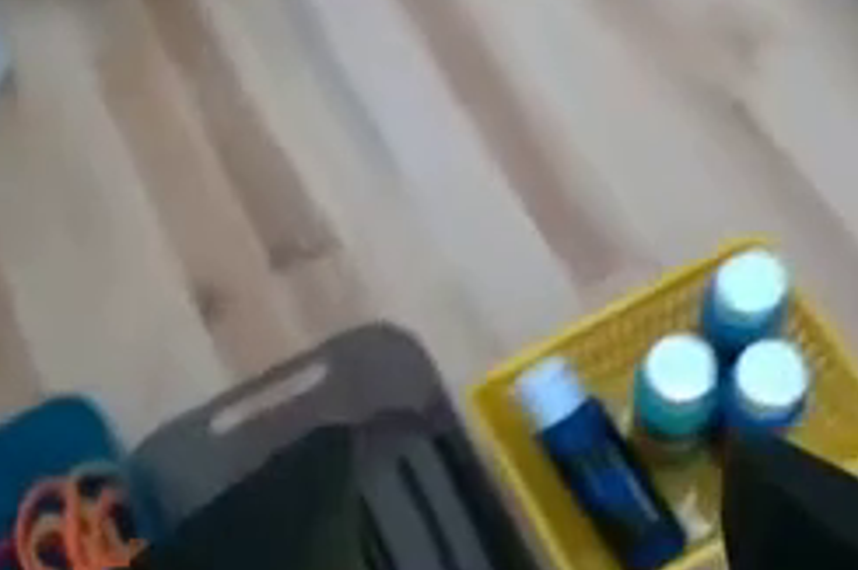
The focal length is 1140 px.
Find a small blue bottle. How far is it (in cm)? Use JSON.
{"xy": [583, 442], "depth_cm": 47.9}
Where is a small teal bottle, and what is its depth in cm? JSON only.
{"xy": [744, 302], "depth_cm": 45.2}
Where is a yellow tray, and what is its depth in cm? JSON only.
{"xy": [852, 431], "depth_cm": 49.1}
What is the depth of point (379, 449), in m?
0.55
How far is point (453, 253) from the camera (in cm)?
59.1
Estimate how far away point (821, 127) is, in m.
0.59
